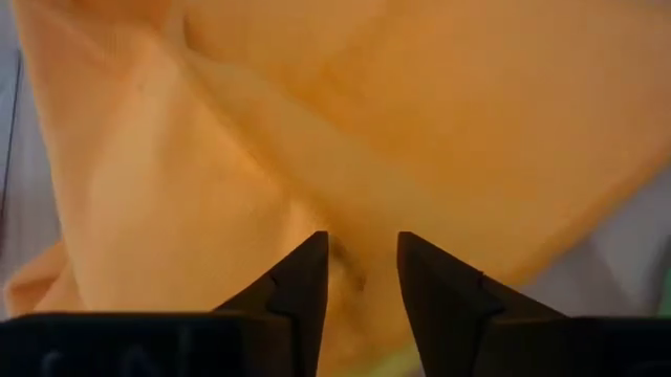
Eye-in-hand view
**Find the gripper displacement, left-right and up-down in the camera view, that aligns it with the cloth seen at (511, 97).**
right: 6.9 cm and up: 4.3 cm

**Quick check: fingertips to the cloth seen at (511, 97), along the approach axis, how far?**
6.4 cm

